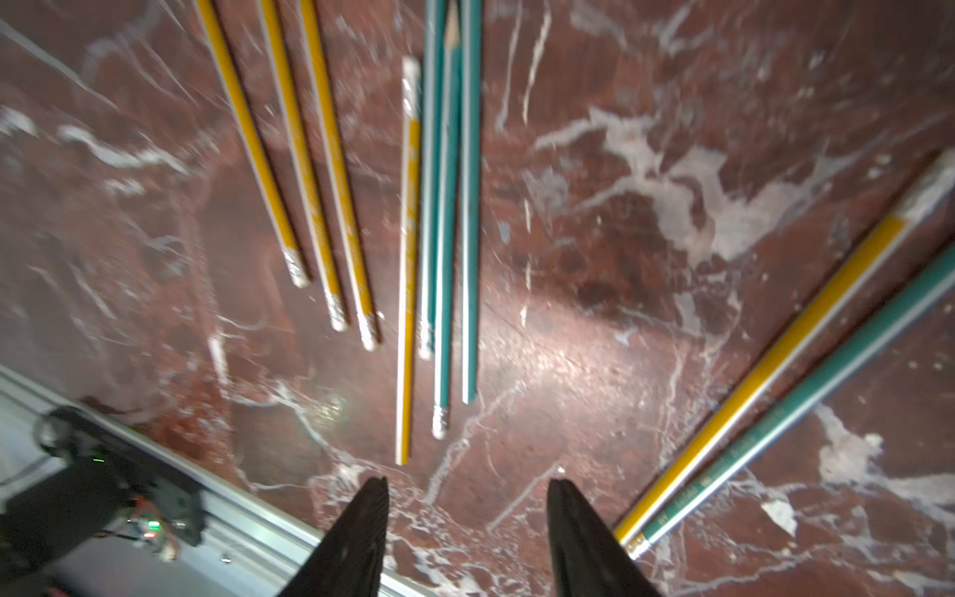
[INFO] jaw alignment to the yellow pencil near column 240, row 98 (inches): 4 to the left and 4 up
[INFO] jaw alignment to the stray teal pencil near column 658, row 527 (inches): 3 to the right and 3 down
[INFO] gripper advance to level with the yellow pencil near column 240, row 98 (inches): 5
